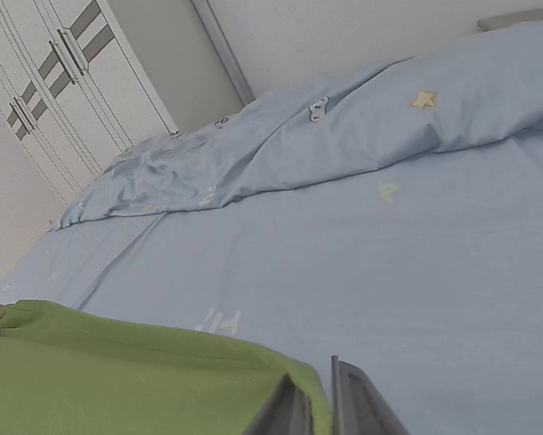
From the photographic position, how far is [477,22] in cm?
88.3

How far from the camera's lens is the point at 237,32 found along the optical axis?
4.484 feet

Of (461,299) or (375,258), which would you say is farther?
(375,258)

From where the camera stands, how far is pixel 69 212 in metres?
1.004

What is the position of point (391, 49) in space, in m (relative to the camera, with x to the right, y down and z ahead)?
(0.499, -0.726, 1.134)

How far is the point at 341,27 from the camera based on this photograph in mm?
1168

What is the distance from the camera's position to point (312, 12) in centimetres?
117.4

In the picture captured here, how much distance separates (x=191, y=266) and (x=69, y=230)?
78.8 centimetres

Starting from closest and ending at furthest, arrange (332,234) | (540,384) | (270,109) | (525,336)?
(540,384) < (525,336) < (332,234) < (270,109)

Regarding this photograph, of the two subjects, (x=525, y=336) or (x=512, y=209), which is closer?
(x=525, y=336)

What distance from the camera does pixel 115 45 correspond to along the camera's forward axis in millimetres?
1063

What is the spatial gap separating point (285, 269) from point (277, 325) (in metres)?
0.066

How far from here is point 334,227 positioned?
1.071 ft

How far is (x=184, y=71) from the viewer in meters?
1.273

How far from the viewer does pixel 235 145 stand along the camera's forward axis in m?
0.554

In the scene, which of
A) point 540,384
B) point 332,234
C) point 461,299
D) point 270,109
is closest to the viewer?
point 540,384

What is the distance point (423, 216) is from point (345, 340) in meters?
0.145

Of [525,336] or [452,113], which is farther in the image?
[452,113]

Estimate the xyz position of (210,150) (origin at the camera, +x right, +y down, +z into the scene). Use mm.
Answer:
(-121, -127, 583)

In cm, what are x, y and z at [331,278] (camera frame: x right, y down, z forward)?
(5.3, 5.5, 26.9)

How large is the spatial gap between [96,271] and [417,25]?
4.473 ft

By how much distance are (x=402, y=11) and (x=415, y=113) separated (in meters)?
1.031

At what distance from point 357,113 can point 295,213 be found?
0.174 m
